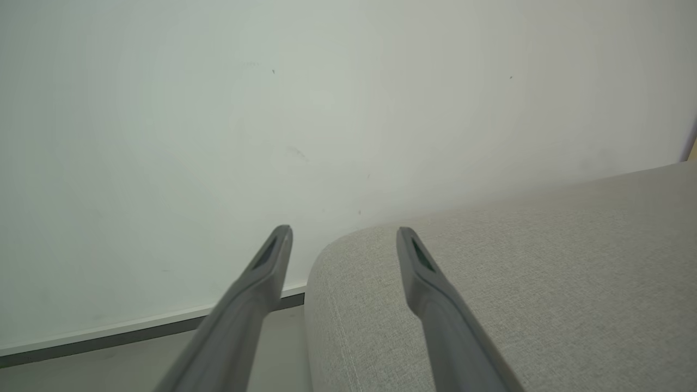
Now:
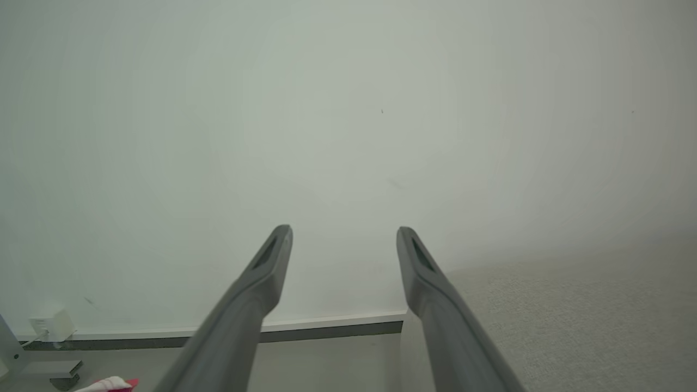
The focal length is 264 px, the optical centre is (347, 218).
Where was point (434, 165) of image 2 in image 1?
[334, 130]
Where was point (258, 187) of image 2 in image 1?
[132, 156]
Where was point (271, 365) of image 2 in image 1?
[176, 355]
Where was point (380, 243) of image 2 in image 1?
[286, 213]
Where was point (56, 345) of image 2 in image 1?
out of view
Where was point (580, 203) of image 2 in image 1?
[468, 167]
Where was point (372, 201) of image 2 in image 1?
[273, 169]
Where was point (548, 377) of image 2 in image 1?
[414, 320]
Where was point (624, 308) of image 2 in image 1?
[485, 252]
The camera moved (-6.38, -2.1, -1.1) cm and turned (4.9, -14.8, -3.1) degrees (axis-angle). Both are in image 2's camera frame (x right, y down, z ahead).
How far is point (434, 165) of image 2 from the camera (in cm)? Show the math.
Same point in image 1: (334, 130)
Lens distortion: small
Corrected for the turn = (334, 130) rotated by (-4.9, 14.8, 3.1) degrees = (407, 154)
Parallax in x = 407 − 434 = -27 px
Pixels from centre = 407 − 347 = 60 px
Depth = (focal length × move right − pixels from centre × move ahead) / parallax = (264 × (-6.38) − 60 × (-1.1)) / (-27) = (-1684.32 − (-66)) / (-27) = -1618.32 / (-27) = 59.9 cm
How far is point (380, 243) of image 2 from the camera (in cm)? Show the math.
Same point in image 1: (286, 213)
Lens distortion: small
Corrected for the turn = (286, 213) rotated by (-4.9, 14.8, 3.1) degrees = (355, 234)
Parallax in x = 355 − 380 = -25 px
Pixels from centre = 355 − 347 = 8 px
Depth = (focal length × move right − pixels from centre × move ahead) / parallax = (264 × (-6.38) − 8 × (-1.1)) / (-25) = (-1684.32 − (-8.8)) / (-25) = -1675.52 / (-25) = 67.0 cm
